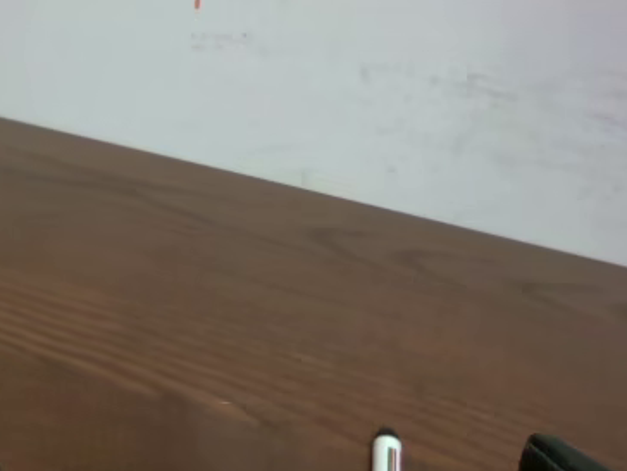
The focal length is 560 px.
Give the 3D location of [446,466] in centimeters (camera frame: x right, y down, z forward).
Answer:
(7.6, 13.3, 32.5)

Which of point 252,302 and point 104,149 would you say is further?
point 104,149

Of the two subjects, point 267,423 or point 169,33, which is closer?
point 267,423

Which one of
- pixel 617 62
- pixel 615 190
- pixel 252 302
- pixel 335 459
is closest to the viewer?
pixel 335 459

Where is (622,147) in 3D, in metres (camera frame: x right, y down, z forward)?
(0.295, -0.083, 0.577)

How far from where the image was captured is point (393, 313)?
0.45m

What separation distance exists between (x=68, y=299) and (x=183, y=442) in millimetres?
145

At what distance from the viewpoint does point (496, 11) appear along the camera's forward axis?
1.765ft

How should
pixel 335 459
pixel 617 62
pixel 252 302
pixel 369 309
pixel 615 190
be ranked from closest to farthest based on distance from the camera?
pixel 335 459 → pixel 252 302 → pixel 369 309 → pixel 617 62 → pixel 615 190

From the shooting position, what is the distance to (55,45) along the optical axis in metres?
0.59

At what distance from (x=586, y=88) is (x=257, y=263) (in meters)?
0.35

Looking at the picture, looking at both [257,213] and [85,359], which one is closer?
[85,359]

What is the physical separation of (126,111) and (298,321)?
34.5 cm

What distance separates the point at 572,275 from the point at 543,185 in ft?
0.31

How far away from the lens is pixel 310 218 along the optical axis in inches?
22.38

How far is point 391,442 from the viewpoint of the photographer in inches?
12.22

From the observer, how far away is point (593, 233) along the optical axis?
0.62 metres

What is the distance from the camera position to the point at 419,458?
32.6 cm

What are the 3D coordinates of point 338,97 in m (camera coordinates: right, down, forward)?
(0.023, -0.140, 0.584)

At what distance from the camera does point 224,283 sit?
433mm

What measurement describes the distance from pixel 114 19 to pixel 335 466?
492mm

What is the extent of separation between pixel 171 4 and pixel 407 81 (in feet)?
0.81

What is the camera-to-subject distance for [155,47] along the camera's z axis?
1.901ft
